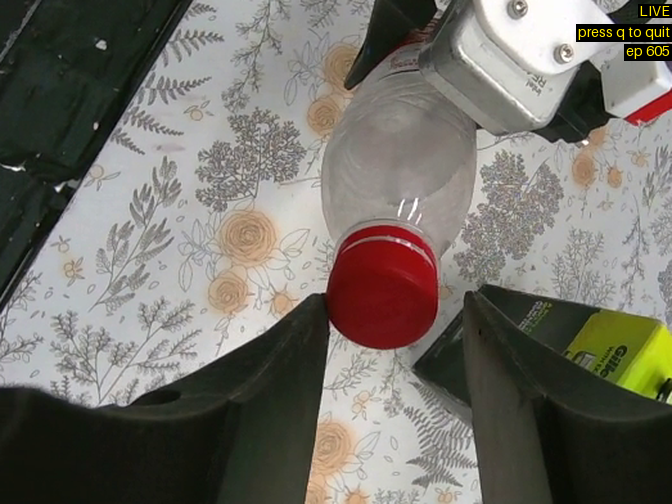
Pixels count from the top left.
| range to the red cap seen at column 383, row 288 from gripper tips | 19 mm |
